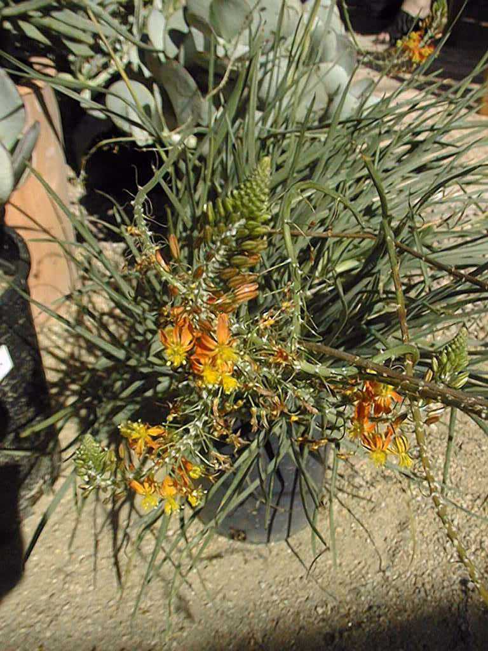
how much behind the unopened flower spike seen at <452, 362> is the black plastic pot seen at <280, 502>
Answer: It's 29.0 centimetres deeper.
how far away is the point at <112, 548> from the camera in this shot
Answer: Close to 112.8 centimetres.
Estimate the camera's range to the broad blue-green leaf seen at <129, 108>.
Answer: The camera is 134.6 centimetres from the broad blue-green leaf seen at <129, 108>.
Measure the straight-line distance from the black plastic pot seen at <280, 502> to the unopened flower spike seen at <452, 362>.
Answer: The distance is about 35.9 centimetres.
please estimate depth for the point at <178, 322>
Answer: Close to 82.6 centimetres.
